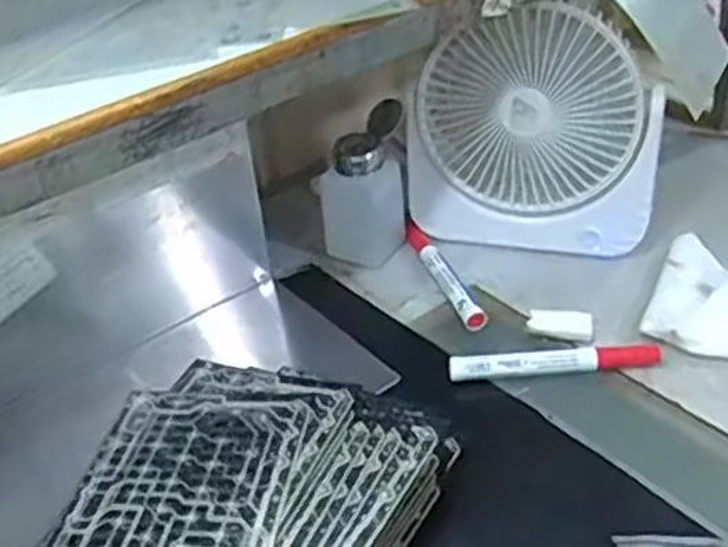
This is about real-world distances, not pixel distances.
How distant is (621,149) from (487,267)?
0.465 feet

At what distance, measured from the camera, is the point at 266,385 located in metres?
0.53

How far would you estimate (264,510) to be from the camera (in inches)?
17.22

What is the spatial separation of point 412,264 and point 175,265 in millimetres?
201

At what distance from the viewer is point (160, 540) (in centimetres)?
42.5

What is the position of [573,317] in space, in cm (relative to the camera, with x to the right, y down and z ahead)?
(15.6, 3.3, 64.2)

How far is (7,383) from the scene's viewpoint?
2.060 feet

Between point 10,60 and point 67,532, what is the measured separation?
259 millimetres

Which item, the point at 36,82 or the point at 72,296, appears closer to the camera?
the point at 36,82

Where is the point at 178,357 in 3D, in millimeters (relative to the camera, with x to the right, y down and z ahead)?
(-148, 67, 671)

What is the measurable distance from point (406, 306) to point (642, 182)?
0.677ft

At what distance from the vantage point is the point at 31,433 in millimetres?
636

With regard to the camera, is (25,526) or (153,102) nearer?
(153,102)

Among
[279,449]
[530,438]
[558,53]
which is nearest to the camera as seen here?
[279,449]

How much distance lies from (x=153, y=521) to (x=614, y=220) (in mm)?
434

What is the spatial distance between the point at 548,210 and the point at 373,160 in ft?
0.49

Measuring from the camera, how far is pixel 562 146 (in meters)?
0.67

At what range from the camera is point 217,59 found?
0.45m

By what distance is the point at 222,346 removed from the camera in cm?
68.2

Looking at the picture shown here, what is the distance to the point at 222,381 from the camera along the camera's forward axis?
542 millimetres

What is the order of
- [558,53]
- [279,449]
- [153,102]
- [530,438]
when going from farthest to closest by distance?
[558,53] > [530,438] > [279,449] > [153,102]

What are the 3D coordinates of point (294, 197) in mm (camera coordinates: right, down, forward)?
(-66, -72, 802)

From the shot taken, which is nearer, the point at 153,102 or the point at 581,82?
the point at 153,102
